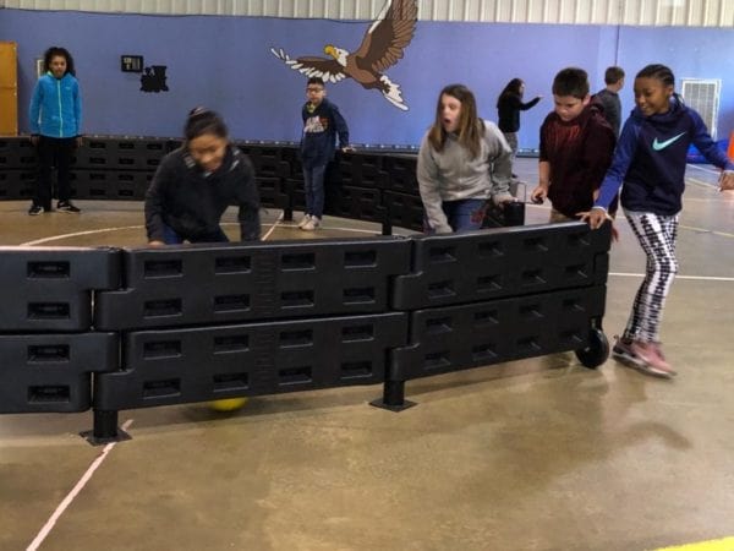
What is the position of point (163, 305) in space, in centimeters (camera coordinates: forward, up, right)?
(407, -13, -91)

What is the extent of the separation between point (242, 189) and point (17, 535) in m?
2.05

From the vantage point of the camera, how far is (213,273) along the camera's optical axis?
411cm

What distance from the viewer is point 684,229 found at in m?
11.3

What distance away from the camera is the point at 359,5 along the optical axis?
20406mm

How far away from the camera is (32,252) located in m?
3.84

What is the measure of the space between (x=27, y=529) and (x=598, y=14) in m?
19.8

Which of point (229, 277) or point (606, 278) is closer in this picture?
point (229, 277)

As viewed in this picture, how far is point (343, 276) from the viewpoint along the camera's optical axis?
4.38 m

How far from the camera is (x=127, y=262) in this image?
3.98 m

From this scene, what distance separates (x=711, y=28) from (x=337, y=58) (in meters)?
8.52

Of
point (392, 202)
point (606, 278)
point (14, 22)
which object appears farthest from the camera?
point (14, 22)

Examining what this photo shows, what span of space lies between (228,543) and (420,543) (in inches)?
26.7

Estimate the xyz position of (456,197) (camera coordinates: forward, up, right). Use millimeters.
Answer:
(5598, 478, 553)

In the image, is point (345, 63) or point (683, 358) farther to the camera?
point (345, 63)

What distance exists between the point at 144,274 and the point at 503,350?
198 cm

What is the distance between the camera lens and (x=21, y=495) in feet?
11.6

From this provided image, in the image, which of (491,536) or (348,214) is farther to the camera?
(348,214)

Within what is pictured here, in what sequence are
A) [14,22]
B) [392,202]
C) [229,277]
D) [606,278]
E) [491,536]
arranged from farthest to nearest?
[14,22]
[392,202]
[606,278]
[229,277]
[491,536]

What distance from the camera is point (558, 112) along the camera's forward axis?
17.8ft

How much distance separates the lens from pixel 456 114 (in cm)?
528

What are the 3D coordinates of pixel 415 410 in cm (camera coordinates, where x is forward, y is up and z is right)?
(464, -69, 25)

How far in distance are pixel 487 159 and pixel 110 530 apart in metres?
3.26
